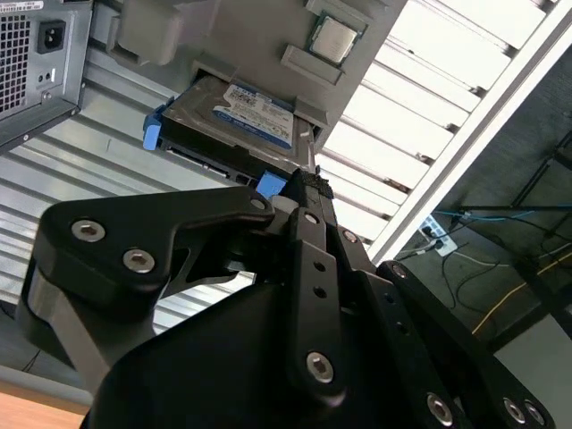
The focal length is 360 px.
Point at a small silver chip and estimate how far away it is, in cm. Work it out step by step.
Pixel: (332, 39)
Edges: (316, 31), (349, 50)
Span in the image = √((349 − 316)² + (50 − 31)²) = 38 px
True span ≈ 3.3 cm
Depth = focal length × true span ÷ span in the image = 360 × 3.3 ÷ 38 = 31.3 cm
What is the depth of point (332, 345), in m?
0.069
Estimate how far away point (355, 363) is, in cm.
7.8
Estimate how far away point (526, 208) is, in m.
1.163
